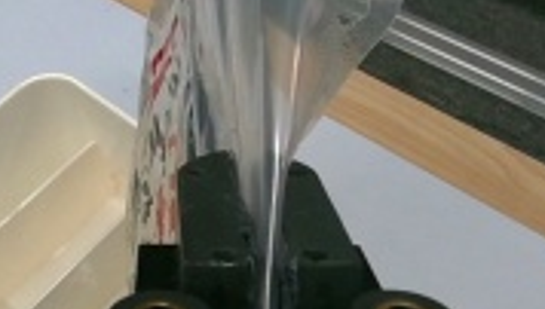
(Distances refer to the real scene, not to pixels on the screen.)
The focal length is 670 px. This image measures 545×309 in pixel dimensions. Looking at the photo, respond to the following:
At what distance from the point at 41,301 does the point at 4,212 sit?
93mm

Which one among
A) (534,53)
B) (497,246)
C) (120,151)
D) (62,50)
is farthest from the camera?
(534,53)

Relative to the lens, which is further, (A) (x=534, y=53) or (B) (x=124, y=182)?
(A) (x=534, y=53)

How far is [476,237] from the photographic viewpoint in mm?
410

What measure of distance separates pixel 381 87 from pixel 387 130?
0.129 ft

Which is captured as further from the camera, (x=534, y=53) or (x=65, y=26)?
(x=534, y=53)

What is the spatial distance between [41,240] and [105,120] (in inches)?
3.23

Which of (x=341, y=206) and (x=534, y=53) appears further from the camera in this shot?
(x=534, y=53)

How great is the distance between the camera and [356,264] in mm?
81

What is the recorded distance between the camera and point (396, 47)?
4.253ft

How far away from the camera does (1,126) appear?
35.2 cm

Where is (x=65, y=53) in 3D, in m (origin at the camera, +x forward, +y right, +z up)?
(0.488, -0.156, 0.076)

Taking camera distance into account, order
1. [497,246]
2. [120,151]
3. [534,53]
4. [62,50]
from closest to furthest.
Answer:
[120,151], [497,246], [62,50], [534,53]

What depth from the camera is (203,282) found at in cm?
7.9

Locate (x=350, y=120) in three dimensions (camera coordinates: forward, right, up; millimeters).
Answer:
(478, 53, 23)

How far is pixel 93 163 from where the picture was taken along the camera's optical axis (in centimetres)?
37.7

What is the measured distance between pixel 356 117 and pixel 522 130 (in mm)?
811

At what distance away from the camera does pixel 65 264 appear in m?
0.388

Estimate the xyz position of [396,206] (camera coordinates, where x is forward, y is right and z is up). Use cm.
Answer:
(42.0, 7.4, -3.2)

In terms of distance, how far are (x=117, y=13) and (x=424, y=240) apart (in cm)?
28.2

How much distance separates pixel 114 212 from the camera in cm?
41.0

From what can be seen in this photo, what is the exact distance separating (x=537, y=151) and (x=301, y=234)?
1.179 m

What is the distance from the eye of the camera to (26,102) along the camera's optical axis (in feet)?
1.175
